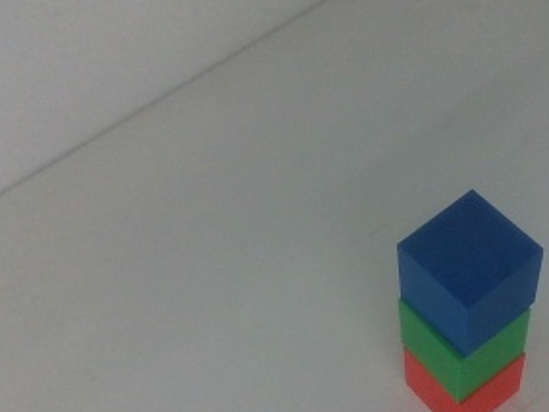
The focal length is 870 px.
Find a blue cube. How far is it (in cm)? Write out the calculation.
Position in the image: (469, 257)
Edge pixels: (424, 226), (516, 317)
Apparent size = sqrt((516 - 424)^2 + (317 - 226)^2) = 129 px
Real size ≈ 6.4 cm
Depth = focal length * real size / apparent size = 870 * 6.4 / 129 = 43.2 cm
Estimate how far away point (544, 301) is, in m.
0.573
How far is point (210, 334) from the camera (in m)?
0.582
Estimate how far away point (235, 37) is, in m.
0.692
